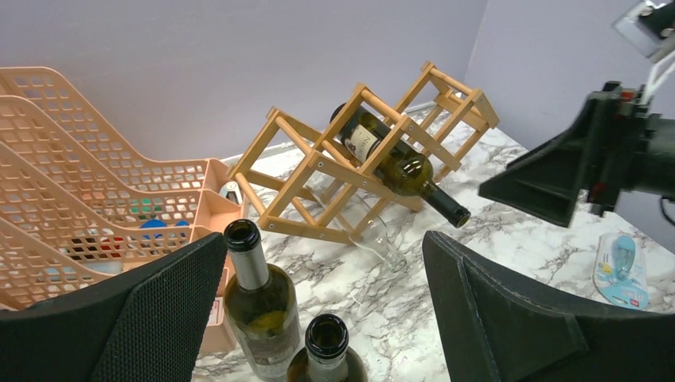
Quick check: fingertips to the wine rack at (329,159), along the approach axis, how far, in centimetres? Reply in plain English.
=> Along the tool axis, the wine rack at (329,159) sits beyond the tool tip by 23.1 cm.
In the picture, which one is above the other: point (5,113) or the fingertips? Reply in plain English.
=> Point (5,113) appears above the fingertips in the picture.
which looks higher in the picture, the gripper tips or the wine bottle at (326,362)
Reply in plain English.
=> In the picture, the gripper tips appear higher than the wine bottle at (326,362).
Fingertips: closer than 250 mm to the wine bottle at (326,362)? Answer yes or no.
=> yes
